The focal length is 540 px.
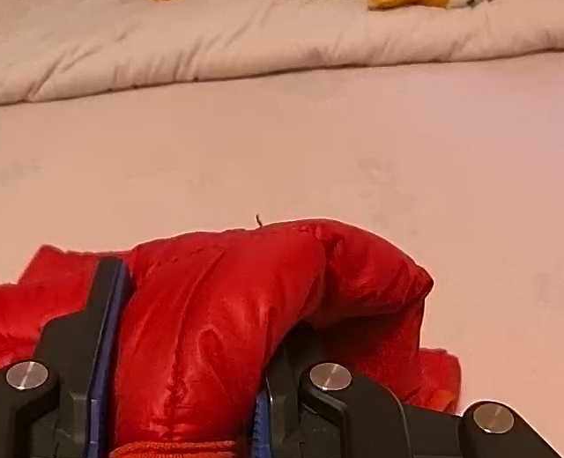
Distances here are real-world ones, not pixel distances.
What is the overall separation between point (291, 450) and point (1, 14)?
1.266 metres

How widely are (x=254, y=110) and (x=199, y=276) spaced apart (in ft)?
1.999

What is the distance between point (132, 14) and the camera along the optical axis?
88.1 cm

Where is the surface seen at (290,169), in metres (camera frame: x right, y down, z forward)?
(0.009, -0.062, 0.570)

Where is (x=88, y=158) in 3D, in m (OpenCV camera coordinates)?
(-0.236, -0.084, 0.633)

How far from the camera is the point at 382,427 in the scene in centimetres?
7.5

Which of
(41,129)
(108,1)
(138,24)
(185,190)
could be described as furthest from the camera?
(108,1)

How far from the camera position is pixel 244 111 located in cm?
68.1

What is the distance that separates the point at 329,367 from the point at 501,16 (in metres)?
0.770

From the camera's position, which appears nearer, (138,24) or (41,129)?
(41,129)

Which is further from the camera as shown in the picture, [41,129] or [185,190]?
[41,129]

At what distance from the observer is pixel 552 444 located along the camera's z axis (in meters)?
0.295

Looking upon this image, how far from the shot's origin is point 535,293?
0.393 meters

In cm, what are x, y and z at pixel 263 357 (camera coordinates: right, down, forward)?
(-0.3, 2.1, 8.7)

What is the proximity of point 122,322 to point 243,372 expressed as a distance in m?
0.024

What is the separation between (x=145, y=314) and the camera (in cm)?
9.2

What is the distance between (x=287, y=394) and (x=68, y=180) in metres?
0.576

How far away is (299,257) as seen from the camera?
98mm

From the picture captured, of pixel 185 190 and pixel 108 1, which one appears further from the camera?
pixel 108 1

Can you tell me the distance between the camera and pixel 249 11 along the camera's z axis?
789 millimetres

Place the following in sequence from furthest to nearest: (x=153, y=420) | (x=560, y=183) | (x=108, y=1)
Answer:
(x=108, y=1) → (x=560, y=183) → (x=153, y=420)

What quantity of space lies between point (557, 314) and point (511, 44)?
476 millimetres

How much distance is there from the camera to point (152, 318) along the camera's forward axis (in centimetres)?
9.1
